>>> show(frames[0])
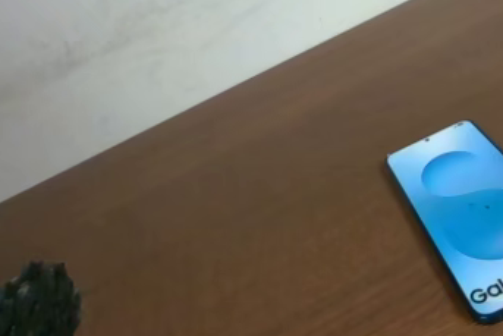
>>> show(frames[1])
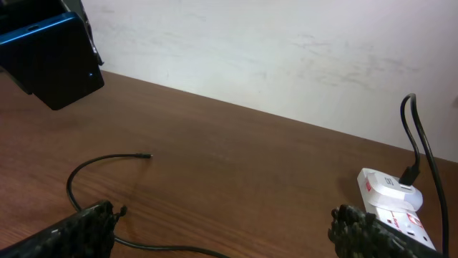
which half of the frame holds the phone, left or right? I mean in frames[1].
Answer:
Left
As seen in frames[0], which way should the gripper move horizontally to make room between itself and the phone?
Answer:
Left
